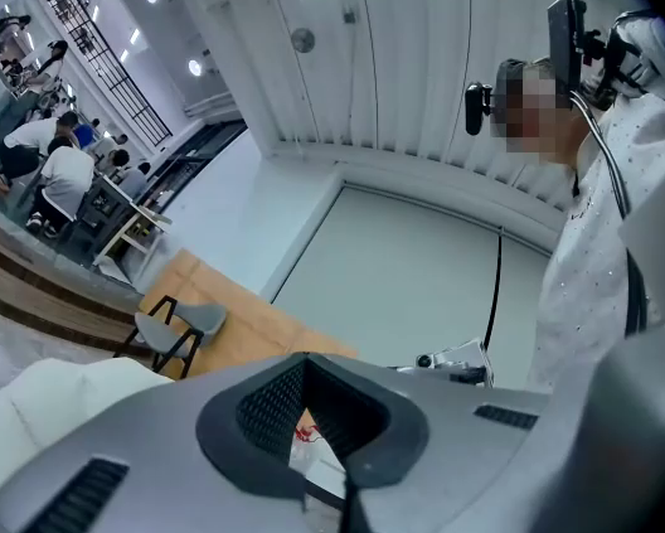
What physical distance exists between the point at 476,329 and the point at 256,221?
6.787ft

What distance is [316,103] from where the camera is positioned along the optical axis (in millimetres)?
1545

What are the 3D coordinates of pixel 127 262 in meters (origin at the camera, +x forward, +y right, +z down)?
(1.554, -2.489, -0.030)

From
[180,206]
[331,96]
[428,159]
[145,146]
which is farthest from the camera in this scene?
[145,146]

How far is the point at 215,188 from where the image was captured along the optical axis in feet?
6.844

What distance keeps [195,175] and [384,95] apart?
3.690m

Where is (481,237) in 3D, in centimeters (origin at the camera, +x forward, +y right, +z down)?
(156.5, 139.4, -25.7)

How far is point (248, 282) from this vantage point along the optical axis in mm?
1397

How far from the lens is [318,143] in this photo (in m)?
2.000

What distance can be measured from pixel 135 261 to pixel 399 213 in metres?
2.984

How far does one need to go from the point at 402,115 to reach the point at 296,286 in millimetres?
1744

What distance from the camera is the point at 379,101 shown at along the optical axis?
131.7 centimetres

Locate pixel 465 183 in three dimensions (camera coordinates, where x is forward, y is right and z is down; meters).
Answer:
(1.490, 1.215, -0.730)

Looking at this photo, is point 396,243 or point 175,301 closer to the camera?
point 175,301

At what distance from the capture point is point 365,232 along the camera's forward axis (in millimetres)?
1723

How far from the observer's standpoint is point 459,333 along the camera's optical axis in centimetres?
125.7

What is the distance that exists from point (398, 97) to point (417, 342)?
1.899 metres

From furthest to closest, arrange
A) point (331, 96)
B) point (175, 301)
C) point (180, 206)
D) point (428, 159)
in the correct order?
point (180, 206), point (428, 159), point (331, 96), point (175, 301)

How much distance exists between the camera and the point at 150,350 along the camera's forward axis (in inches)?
41.18

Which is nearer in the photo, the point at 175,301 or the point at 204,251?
the point at 175,301

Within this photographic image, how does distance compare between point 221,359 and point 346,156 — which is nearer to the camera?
point 221,359

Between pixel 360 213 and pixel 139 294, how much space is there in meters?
2.395

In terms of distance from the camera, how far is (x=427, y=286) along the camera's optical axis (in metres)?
1.440
